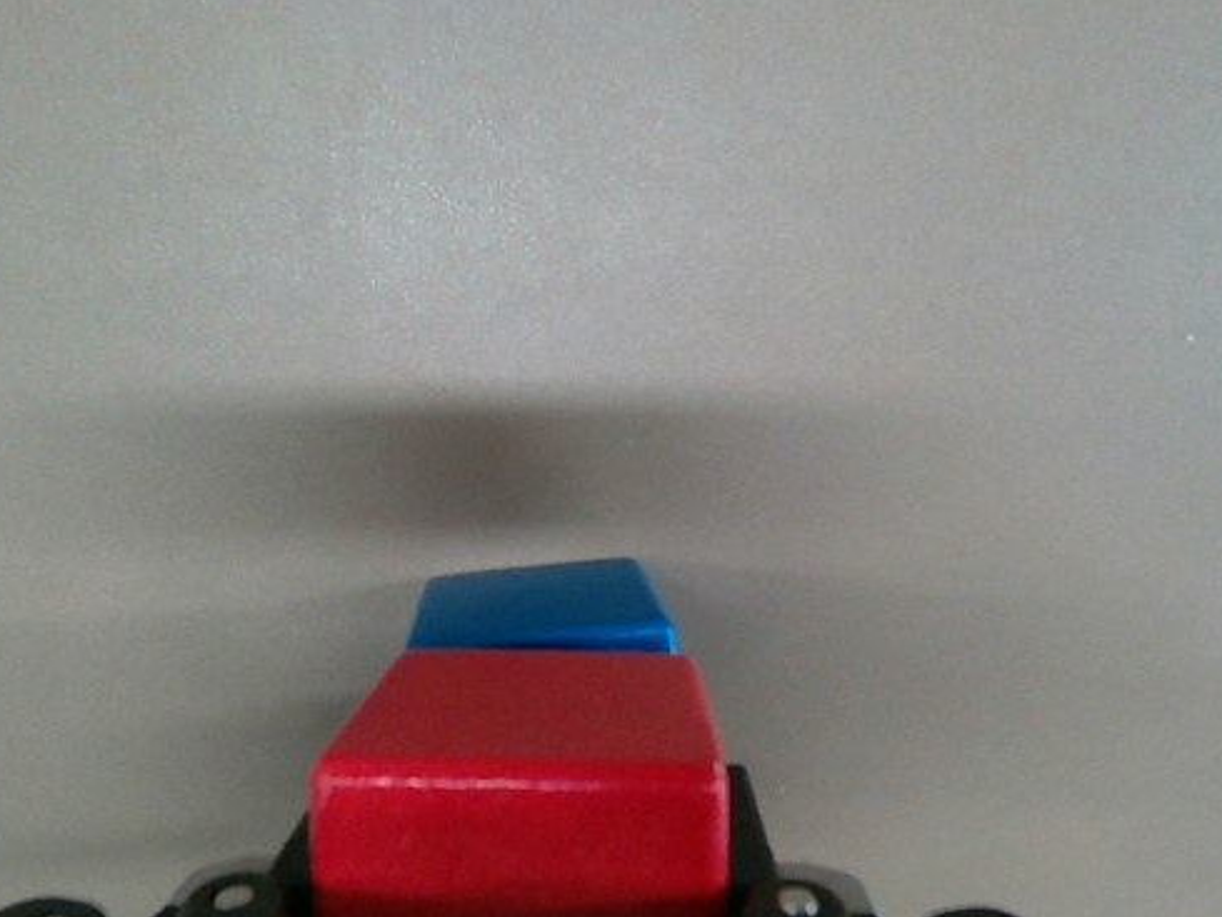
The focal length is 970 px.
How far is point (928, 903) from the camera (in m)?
0.240
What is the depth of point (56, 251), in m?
0.199
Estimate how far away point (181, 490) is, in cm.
20.8
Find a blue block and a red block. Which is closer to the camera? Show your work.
Blue block: pixel (546, 608), depth ≈ 18.9 cm
Red block: pixel (521, 823), depth ≈ 12.0 cm
Compare the depths: 12.0 < 18.9
Closer to the camera: red block
